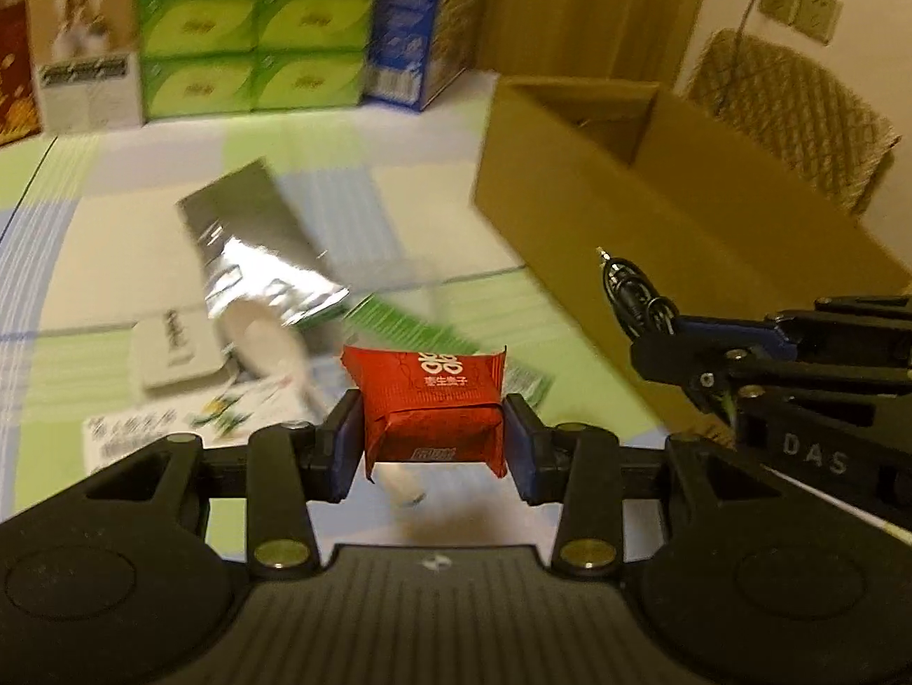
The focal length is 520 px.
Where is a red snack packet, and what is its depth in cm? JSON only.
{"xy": [429, 405], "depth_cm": 14.1}
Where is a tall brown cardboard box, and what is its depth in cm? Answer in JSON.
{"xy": [747, 231], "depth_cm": 44.0}
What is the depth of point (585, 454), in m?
0.091
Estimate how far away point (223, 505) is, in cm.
23.7
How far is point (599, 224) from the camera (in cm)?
33.8
